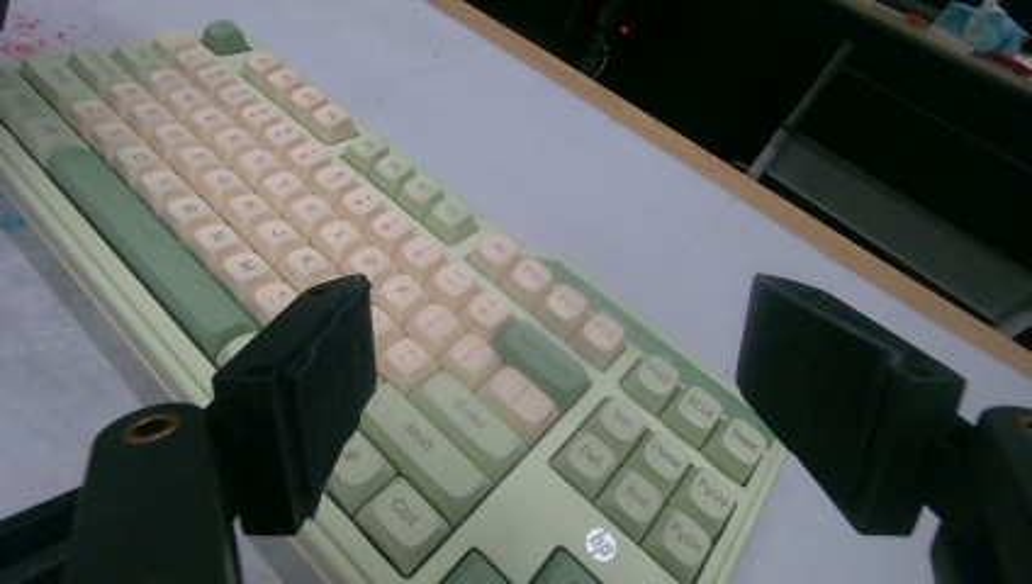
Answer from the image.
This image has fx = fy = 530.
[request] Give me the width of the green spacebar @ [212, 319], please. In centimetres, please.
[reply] 1.7cm
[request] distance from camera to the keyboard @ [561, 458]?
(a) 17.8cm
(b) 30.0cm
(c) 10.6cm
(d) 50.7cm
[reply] (a)
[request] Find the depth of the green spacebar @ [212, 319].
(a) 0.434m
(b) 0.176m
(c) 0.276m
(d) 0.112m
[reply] (b)
